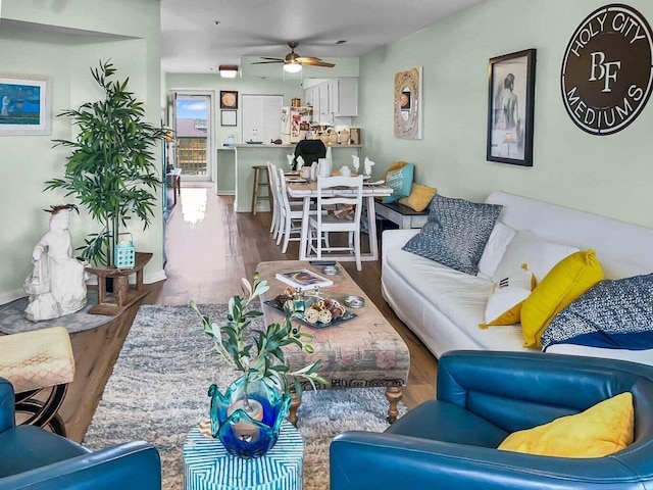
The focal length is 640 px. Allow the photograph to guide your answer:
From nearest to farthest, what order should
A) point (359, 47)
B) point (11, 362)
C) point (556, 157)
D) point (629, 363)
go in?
1. point (629, 363)
2. point (11, 362)
3. point (556, 157)
4. point (359, 47)

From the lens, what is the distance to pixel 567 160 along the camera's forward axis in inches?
158

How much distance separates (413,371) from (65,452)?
86.6 inches

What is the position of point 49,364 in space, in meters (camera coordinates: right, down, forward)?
(-1.06, 0.46, 2.46)

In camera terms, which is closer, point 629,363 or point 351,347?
point 629,363

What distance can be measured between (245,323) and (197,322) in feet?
8.73

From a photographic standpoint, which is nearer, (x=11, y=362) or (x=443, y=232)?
(x=11, y=362)

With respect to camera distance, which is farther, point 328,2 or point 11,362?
point 328,2

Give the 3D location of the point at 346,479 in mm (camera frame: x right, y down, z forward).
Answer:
(44, 520, 1426)

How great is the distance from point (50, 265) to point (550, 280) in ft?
11.1

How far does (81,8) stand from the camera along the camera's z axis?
187 inches

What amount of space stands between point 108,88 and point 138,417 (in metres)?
3.01

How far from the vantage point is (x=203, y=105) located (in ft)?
48.2

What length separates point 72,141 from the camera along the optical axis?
5.23 m

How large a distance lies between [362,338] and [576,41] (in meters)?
2.33

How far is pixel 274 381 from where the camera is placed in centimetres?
180

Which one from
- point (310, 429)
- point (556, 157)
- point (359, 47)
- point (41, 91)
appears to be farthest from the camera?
point (359, 47)

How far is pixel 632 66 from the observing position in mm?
3377

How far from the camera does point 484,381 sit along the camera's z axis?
81.4 inches

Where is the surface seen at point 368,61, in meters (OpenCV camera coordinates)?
(0.59, -2.54, 8.90)

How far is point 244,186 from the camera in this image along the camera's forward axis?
9.95 metres

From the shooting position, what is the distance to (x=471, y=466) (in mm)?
1273

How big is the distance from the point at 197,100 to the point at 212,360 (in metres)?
11.8
